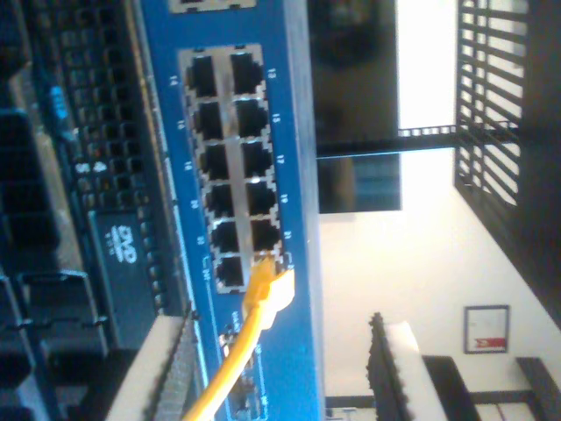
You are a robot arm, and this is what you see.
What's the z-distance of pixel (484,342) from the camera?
~2632 millimetres
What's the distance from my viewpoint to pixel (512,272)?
~2509 millimetres
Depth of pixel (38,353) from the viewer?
~201 millimetres
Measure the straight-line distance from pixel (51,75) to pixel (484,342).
~2770 millimetres
